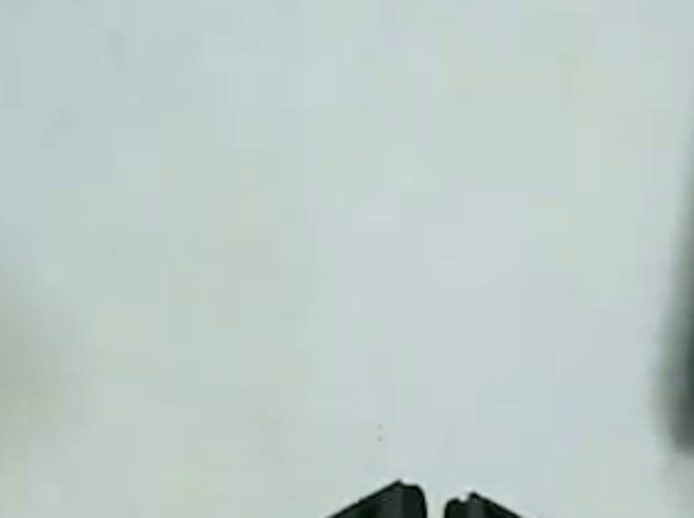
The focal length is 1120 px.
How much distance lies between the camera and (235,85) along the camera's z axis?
0.171 m

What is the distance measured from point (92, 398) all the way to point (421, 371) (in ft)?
0.177

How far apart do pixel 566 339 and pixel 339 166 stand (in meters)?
0.054

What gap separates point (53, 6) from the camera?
160 mm

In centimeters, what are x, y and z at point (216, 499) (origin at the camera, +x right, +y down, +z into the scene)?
(-2.1, 3.8, 17.7)

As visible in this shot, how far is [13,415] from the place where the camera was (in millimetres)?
163

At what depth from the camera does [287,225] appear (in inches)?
6.94

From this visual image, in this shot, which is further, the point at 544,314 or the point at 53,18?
the point at 544,314

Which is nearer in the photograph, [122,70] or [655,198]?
[122,70]

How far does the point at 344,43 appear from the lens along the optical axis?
0.580 ft

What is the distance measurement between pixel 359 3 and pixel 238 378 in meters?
0.061

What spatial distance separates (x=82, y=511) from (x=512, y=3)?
10.5 centimetres

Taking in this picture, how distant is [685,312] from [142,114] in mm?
107

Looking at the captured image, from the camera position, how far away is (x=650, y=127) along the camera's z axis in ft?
0.660

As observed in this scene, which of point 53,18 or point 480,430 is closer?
point 53,18

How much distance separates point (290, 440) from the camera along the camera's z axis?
0.181m

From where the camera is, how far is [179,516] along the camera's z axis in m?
0.175

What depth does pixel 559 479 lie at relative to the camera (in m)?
0.203

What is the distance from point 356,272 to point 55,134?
0.050 meters

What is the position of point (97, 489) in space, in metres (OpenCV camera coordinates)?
(-0.037, 0.034, 0.169)

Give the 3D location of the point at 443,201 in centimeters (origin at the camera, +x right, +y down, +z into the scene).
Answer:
(1.6, -1.0, 18.7)
